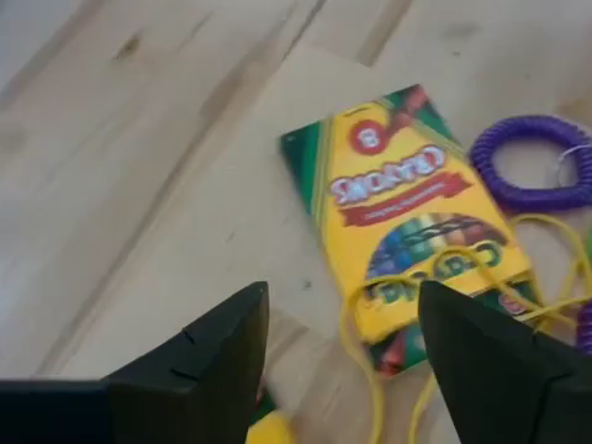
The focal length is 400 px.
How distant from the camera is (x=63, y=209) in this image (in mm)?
179

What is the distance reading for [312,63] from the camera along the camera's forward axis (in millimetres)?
203

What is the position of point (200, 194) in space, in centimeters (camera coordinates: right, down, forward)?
(-4.2, -1.2, 17.6)

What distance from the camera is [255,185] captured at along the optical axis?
176 mm

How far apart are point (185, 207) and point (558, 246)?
0.507ft

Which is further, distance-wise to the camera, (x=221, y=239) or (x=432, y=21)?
(x=432, y=21)

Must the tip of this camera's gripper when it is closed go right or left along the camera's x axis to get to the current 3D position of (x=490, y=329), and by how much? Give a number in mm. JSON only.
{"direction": "right", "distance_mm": 23}

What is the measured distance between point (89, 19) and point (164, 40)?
0.046 meters

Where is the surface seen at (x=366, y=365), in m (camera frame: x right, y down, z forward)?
(0.026, 0.053, 0.146)

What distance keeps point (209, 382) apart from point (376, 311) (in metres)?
0.093

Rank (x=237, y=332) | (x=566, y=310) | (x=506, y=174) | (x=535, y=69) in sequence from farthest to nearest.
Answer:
(x=535, y=69) → (x=506, y=174) → (x=566, y=310) → (x=237, y=332)

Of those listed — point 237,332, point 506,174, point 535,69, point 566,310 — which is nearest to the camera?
point 237,332

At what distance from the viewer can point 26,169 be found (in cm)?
18.8

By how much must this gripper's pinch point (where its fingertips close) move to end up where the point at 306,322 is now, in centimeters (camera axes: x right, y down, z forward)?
(-1.0, 1.9, 4.5)

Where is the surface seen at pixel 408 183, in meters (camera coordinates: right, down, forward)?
(0.046, -0.016, 0.162)

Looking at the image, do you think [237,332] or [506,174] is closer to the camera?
[237,332]

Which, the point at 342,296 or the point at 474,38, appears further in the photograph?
the point at 474,38

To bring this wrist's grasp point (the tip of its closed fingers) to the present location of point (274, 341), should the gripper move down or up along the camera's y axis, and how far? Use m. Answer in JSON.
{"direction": "down", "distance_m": 0.025}

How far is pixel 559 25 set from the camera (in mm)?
198

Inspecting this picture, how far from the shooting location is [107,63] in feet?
0.674

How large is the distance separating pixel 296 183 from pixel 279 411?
8.9 centimetres

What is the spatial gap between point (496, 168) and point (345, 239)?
7.5 cm

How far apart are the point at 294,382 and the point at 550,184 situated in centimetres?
13.4

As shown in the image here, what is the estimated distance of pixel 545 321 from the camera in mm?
144

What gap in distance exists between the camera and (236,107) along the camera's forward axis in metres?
0.190

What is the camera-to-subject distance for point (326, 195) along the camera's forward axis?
16.3 centimetres

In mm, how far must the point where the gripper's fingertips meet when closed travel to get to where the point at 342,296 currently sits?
43
